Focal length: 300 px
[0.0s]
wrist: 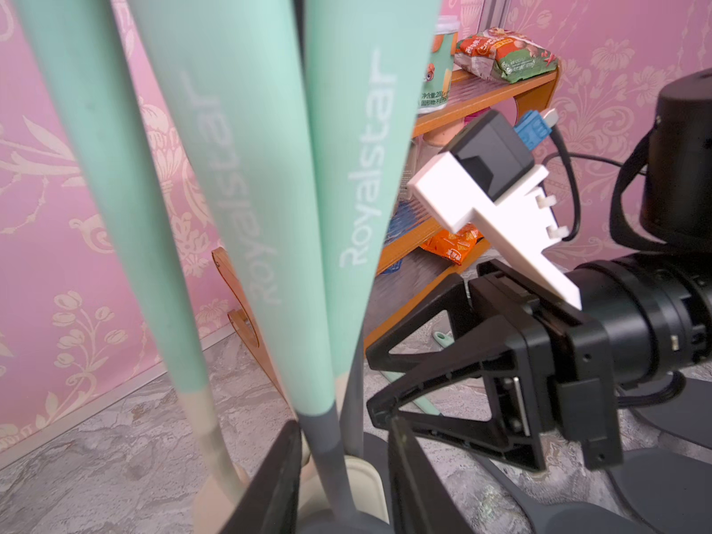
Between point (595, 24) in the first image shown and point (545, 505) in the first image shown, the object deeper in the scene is point (595, 24) in the first image shown.
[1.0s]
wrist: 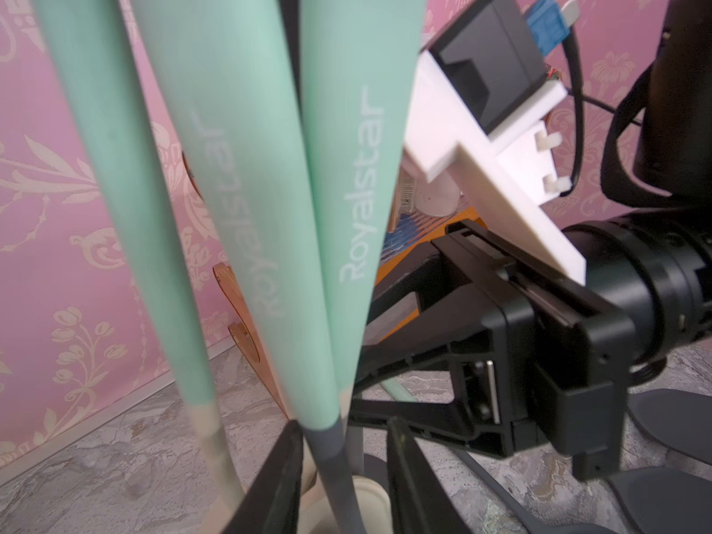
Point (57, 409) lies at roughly 36.1 cm from the camera.
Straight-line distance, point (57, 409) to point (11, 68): 35.7 cm.
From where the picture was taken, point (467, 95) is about 8.7 cm away.
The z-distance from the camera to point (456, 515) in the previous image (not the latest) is 6.2 cm.
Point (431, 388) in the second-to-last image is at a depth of 14.6 cm.
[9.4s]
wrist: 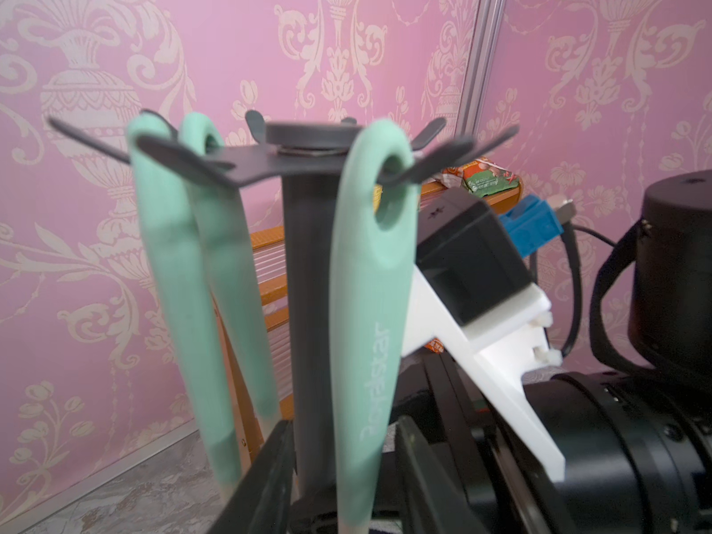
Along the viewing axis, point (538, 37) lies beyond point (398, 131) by 45.0 cm.
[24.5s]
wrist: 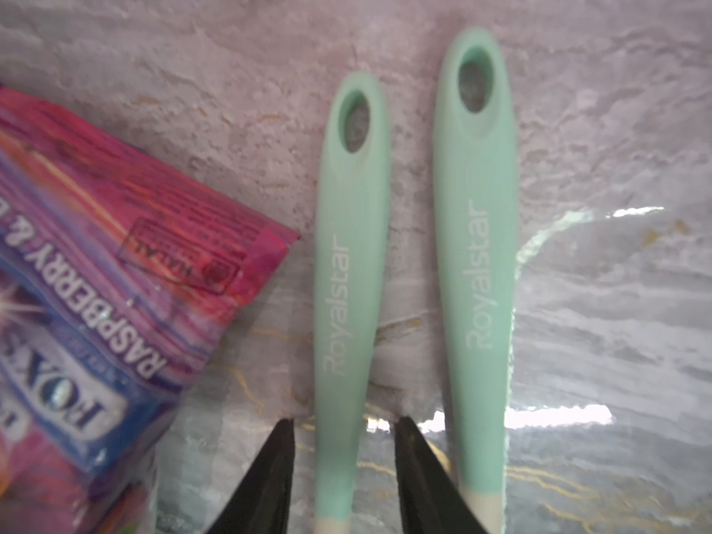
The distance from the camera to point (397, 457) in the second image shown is 7.8 cm.
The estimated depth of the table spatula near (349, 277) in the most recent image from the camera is 7.7 cm.
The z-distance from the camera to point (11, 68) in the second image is 21.7 cm.
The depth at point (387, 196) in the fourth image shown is 7.6 cm.
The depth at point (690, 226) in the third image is 9.6 cm.
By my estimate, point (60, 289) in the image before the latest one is 29.7 cm from the camera.
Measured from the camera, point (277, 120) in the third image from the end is 4.1 cm away.
